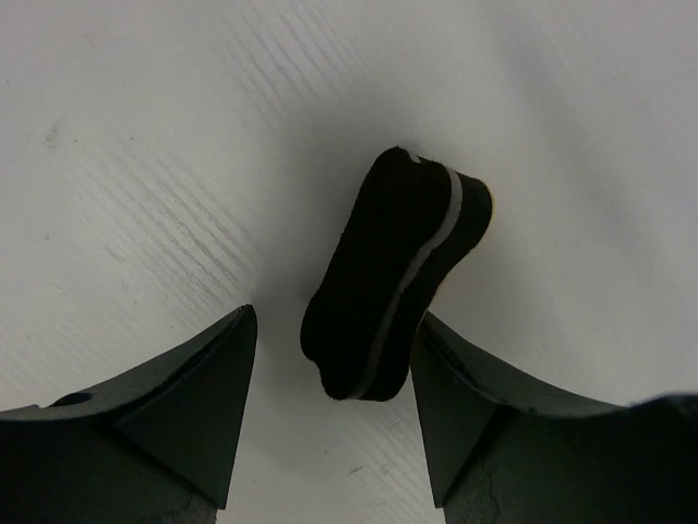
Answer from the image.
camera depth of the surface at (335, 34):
13 cm.
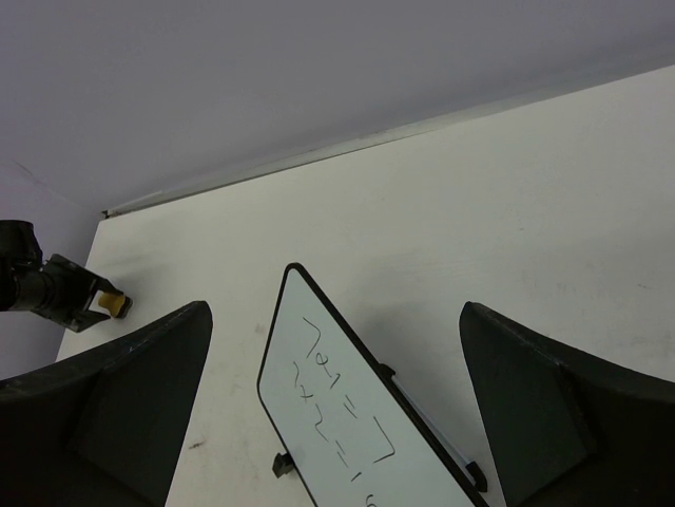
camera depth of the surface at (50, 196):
85 cm.
